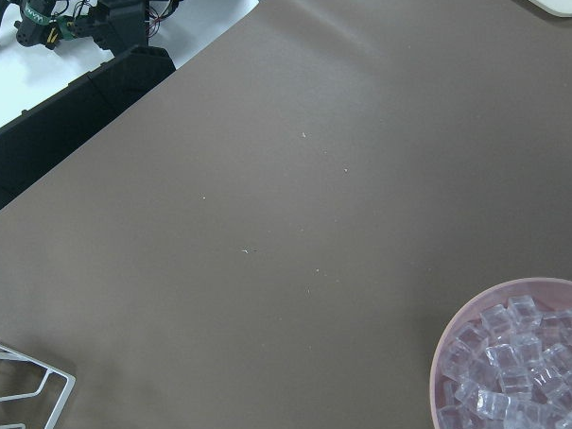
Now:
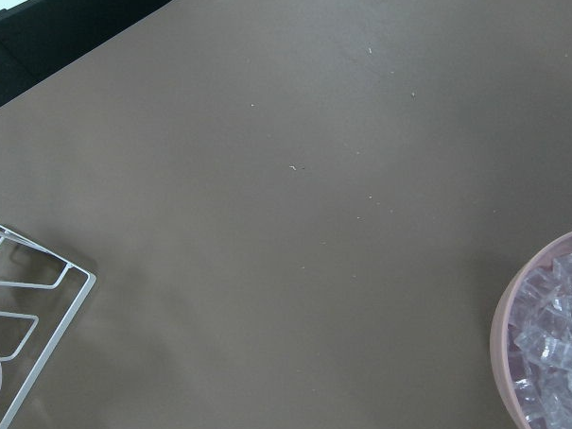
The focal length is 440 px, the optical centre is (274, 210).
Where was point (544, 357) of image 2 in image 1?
[479, 408]
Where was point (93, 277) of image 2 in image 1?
[72, 379]
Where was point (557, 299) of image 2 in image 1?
[488, 349]
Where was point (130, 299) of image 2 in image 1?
[108, 395]
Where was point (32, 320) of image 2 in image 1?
[19, 428]
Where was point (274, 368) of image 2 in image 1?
out of view
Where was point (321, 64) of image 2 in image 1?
[262, 152]
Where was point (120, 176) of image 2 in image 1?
[90, 279]
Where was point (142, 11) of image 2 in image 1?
[100, 122]
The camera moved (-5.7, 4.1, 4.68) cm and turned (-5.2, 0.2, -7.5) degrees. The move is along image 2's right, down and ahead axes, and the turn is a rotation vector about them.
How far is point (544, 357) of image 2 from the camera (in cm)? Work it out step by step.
In image 1: (479, 408)
Lens distortion: small
Corrected for the turn = (479, 408) rotated by (5.2, -0.2, 7.5) degrees = (445, 385)
Shift in x = 445 - 544 = -99 px
Pixels from centre = 445 - 274 = 171 px
Depth = (focal length × move right - pixels from centre × move ahead) / shift = (440 × (-5.7) - 171 × 4.68) / (-99) = (-2508 - 800.28) / (-99) = -3308.28 / (-99) = 33.4 cm
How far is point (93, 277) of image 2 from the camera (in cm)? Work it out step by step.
In image 1: (72, 379)
Lens distortion: small
Corrected for the turn = (72, 379) rotated by (5.2, -0.2, 7.5) degrees = (58, 308)
Shift in x = 58 - 93 = -35 px
Pixels from centre = 58 - 274 = -216 px
Depth = (focal length × move right - pixels from centre × move ahead) / shift = (440 × (-5.7) - (-216) × 4.68) / (-35) = (-2508 - (-1010.88)) / (-35) = -1497.12 / (-35) = 42.8 cm
